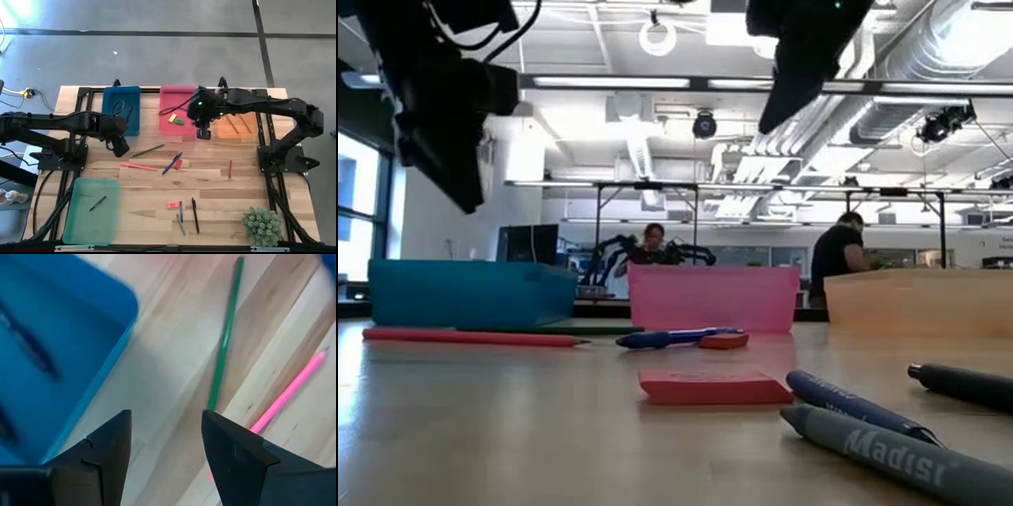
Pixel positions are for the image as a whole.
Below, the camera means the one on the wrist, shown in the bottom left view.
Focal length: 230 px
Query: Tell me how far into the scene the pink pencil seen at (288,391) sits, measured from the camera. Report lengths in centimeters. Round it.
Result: 23
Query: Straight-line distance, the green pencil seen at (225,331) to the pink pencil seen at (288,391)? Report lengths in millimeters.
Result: 85
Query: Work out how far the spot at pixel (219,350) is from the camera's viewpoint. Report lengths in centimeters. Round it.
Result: 23
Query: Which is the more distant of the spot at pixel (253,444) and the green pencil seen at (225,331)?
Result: green pencil seen at (225,331)
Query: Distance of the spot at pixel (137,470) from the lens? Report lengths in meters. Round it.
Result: 0.22
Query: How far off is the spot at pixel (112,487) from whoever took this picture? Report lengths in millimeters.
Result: 71
